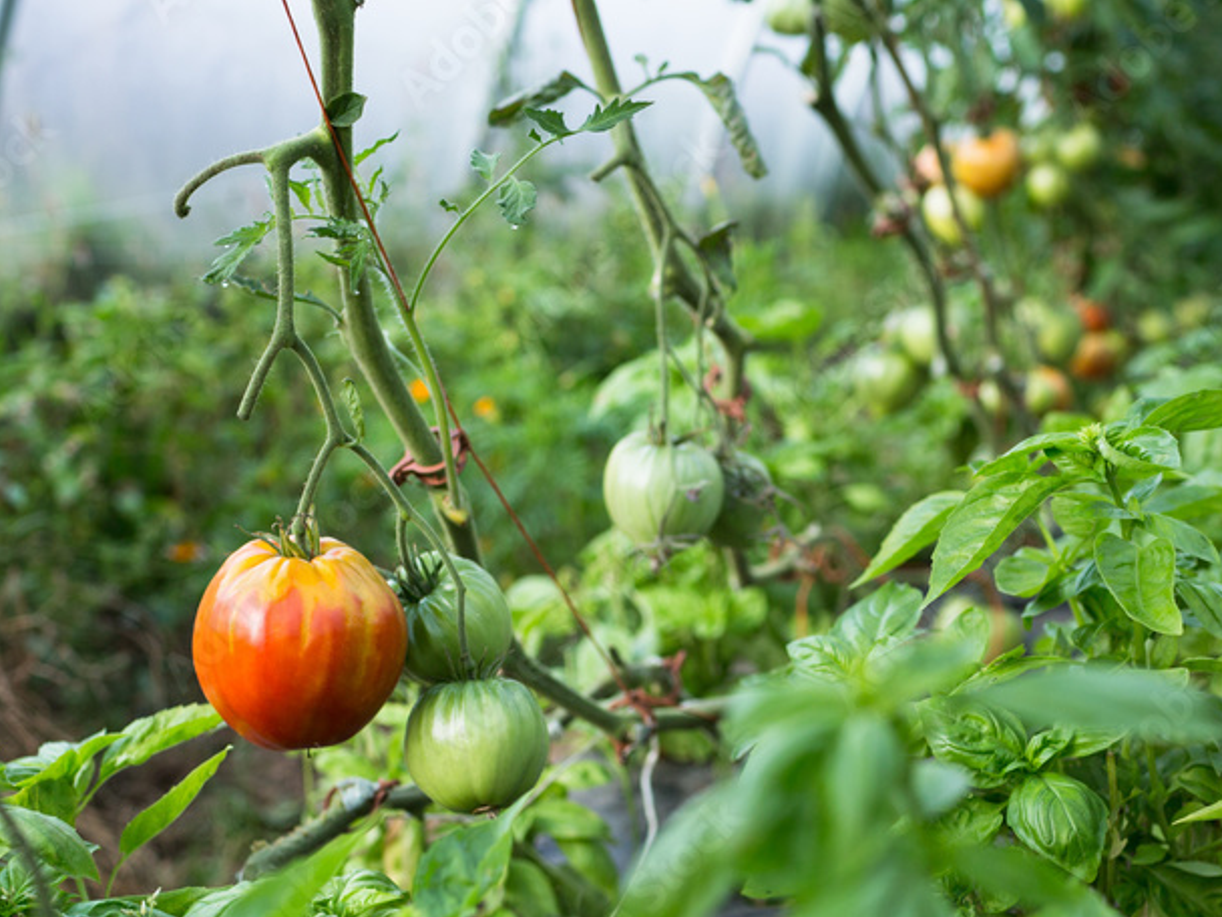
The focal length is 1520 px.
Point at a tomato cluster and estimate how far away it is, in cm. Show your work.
Pixel: (358, 656)
Edges: (201, 600), (547, 732)
Size in pixels = √((547 - 201)² + (732 - 600)²) = 370 px
Actual size ≈ 13.9 cm
Depth = focal length × actual size / size in pixels = 1520 × 13.9 / 370 = 57.1 cm
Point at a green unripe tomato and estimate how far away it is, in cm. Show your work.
Pixel: (475, 743)
Edges: (402, 759), (547, 728)
Size in pixels = √((547 - 402)² + (759 - 728)²) = 148 px
Actual size ≈ 5.9 cm
Depth = focal length × actual size / size in pixels = 1520 × 5.9 / 148 = 60.6 cm
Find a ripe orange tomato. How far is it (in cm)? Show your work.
Pixel: (298, 644)
Edges: (193, 654), (409, 632)
Size in pixels = √((409 - 193)² + (654 - 632)²) = 217 px
Actual size ≈ 7.9 cm
Depth = focal length × actual size / size in pixels = 1520 × 7.9 / 217 = 55.3 cm
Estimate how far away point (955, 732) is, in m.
0.565
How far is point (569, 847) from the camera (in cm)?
81.8
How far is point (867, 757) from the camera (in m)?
0.323
